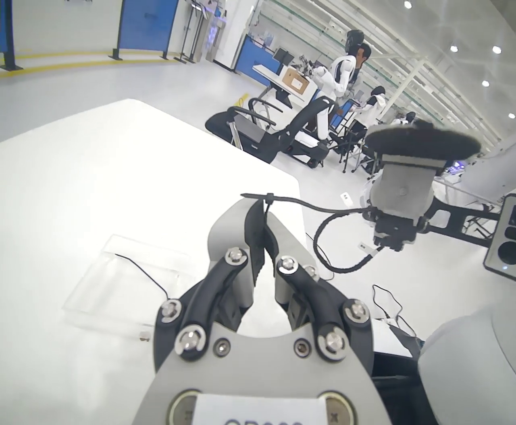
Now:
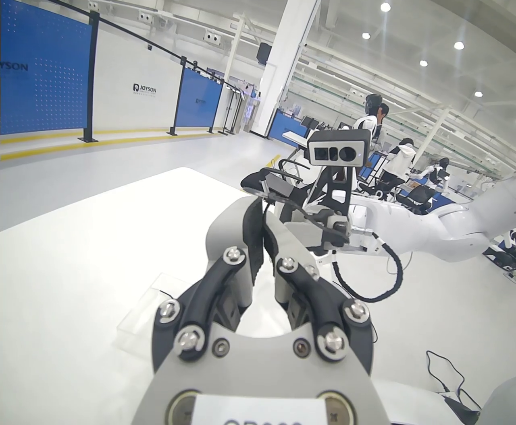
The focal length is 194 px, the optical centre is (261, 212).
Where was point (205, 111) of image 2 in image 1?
[157, 30]
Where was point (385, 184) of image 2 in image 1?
[354, 135]
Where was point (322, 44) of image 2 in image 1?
out of view
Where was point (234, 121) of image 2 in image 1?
[194, 46]
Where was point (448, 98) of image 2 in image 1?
[425, 48]
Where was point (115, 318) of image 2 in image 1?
[61, 291]
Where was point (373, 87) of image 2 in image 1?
[353, 23]
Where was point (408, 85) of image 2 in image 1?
[389, 26]
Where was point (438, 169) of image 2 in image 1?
[404, 122]
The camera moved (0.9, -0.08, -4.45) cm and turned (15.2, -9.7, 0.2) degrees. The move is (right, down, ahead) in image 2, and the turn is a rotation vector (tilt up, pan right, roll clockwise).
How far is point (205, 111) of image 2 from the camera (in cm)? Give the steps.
In image 1: (157, 30)
Lens distortion: too large to triangulate
Estimated depth ≈ 364.6 cm
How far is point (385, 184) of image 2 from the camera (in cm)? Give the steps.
In image 1: (354, 135)
Lens distortion: small
Without the rotation = (354, 135) rotated by (-15.2, 9.7, -0.2) degrees = (390, 185)
Disparity in x = 390 - 385 = 5 px, too small to triangulate
Estimated depth ≈ 326.5 cm
